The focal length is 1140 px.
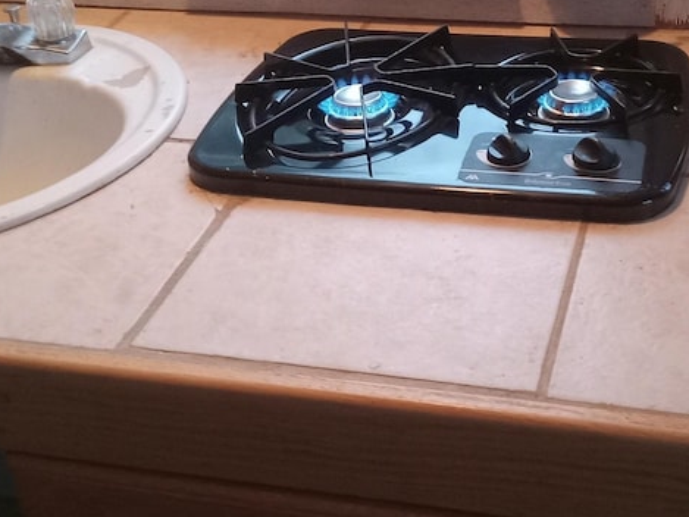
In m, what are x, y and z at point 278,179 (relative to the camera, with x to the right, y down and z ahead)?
(-0.06, -0.07, 0.98)

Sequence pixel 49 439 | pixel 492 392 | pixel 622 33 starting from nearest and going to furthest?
pixel 492 392 < pixel 49 439 < pixel 622 33

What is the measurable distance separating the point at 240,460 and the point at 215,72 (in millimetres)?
503

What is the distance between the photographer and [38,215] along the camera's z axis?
100cm

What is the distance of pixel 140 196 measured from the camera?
1.01 meters

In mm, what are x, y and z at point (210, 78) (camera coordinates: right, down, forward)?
(-138, -188, 1192)

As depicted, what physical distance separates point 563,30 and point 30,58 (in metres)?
0.58

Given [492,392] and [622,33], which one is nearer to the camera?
[492,392]

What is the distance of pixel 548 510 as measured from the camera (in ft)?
2.55

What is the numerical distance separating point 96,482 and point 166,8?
0.65 meters

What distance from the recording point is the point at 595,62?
3.63 feet

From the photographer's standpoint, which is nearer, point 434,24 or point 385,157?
point 385,157

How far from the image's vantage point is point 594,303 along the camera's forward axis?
0.81 m

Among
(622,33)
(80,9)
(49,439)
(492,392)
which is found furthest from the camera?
(80,9)

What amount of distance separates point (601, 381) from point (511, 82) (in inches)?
16.7

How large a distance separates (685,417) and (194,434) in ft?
1.13

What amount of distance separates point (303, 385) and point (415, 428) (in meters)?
0.08

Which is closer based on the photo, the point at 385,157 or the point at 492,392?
the point at 492,392

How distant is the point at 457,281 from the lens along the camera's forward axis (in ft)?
2.81

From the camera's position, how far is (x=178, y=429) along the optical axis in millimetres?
835

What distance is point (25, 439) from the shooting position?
0.90m

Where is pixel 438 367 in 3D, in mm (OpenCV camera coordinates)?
(65, 74, 778)

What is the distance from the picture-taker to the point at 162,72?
1.20 m
